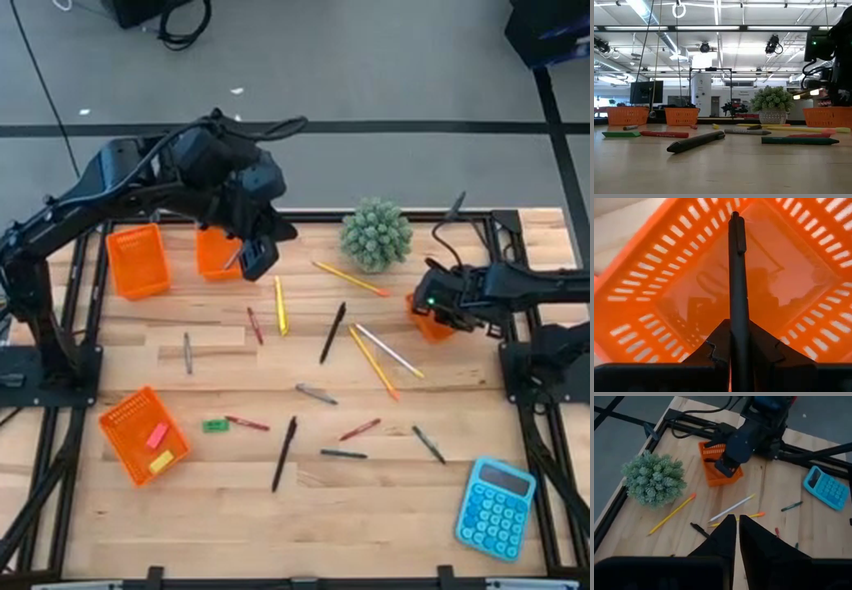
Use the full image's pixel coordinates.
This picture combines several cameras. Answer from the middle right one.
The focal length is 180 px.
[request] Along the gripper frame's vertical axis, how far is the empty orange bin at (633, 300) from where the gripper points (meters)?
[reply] up: 0.010
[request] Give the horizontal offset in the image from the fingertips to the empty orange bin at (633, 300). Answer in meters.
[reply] left: 0.072
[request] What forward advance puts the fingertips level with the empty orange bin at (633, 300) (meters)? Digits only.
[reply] 0.016
